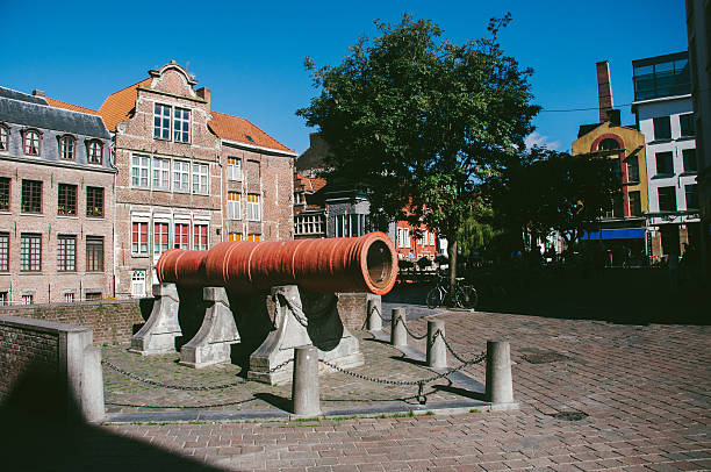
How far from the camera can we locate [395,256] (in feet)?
26.9

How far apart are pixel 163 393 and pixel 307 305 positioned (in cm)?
277

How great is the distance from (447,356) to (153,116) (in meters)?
26.0

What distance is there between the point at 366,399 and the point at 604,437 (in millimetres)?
3051

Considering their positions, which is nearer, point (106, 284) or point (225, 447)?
point (225, 447)

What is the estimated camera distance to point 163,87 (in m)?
30.5

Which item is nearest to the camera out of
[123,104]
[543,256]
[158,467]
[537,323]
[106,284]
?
[158,467]

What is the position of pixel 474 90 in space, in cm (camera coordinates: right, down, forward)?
(413, -506, 1714)

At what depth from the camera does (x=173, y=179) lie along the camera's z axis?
30.2 meters

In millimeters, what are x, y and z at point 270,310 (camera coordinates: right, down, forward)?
(-2393, 2100, 13836)

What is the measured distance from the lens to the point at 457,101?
16.2 metres

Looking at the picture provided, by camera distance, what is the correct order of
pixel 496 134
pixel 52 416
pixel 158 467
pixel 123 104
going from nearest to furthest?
pixel 158 467 → pixel 52 416 → pixel 496 134 → pixel 123 104

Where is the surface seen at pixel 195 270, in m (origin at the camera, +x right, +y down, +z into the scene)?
(-3.61, 0.77, 11.15)

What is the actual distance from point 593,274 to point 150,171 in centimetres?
2773

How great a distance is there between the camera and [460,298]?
17.5 metres

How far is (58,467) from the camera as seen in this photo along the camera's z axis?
474 cm

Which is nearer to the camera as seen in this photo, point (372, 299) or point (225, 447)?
point (225, 447)

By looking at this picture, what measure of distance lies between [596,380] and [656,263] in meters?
37.6

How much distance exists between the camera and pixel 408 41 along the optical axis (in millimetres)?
18625

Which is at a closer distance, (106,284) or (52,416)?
(52,416)

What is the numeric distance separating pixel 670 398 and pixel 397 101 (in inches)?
531

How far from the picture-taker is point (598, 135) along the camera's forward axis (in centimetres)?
4847

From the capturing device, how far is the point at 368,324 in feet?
46.0
